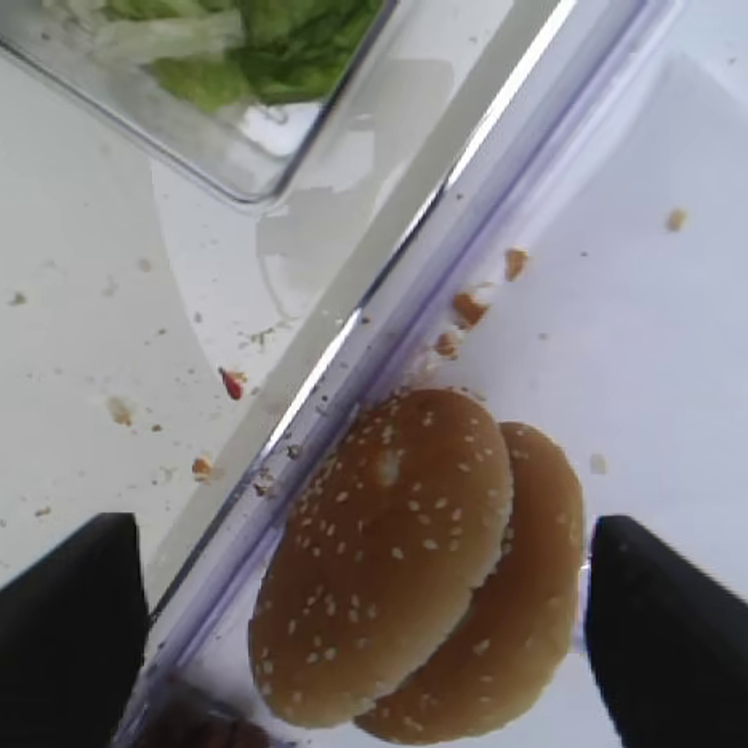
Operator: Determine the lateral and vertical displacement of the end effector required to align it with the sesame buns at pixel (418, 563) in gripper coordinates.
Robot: Go 0.4 in to the right and 0.9 in down.
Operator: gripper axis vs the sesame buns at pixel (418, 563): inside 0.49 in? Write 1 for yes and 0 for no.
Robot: 0
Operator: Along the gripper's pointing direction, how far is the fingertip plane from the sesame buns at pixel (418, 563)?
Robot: Around 1.3 in to go.
